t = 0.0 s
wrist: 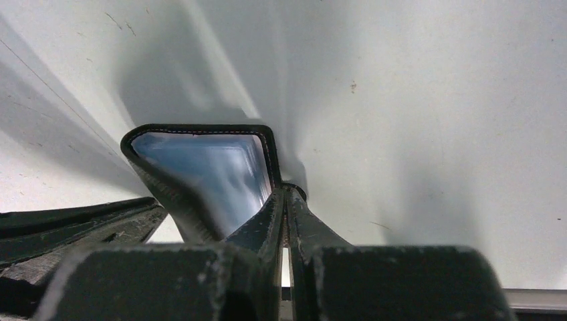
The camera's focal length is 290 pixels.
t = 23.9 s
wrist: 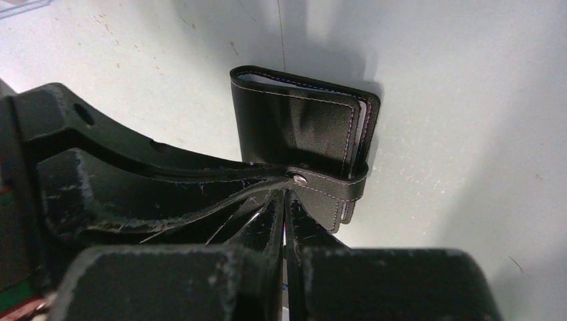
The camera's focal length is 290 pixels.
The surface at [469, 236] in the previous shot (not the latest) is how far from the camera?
~7 in

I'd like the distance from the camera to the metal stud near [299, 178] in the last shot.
~7 in

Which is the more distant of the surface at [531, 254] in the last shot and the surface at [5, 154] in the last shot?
the surface at [531, 254] in the last shot

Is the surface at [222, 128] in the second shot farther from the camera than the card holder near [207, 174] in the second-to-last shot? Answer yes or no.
yes

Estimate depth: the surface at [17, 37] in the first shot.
~5 in

